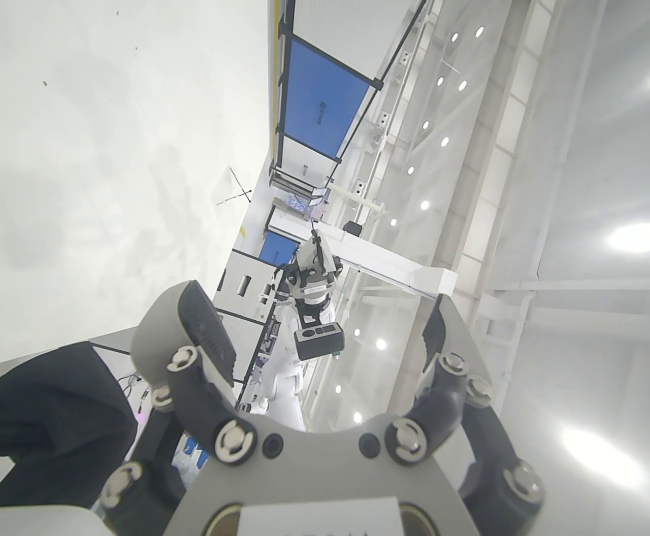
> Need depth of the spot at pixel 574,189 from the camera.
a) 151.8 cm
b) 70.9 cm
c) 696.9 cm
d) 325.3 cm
d)
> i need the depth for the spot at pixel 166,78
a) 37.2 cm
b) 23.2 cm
b)
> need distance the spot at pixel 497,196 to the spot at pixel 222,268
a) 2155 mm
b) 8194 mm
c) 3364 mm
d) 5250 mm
d)
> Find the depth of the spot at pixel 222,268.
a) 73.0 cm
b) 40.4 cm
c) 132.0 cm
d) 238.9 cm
a)
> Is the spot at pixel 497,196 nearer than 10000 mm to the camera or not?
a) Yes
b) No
a)
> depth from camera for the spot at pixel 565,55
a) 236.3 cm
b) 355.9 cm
b)
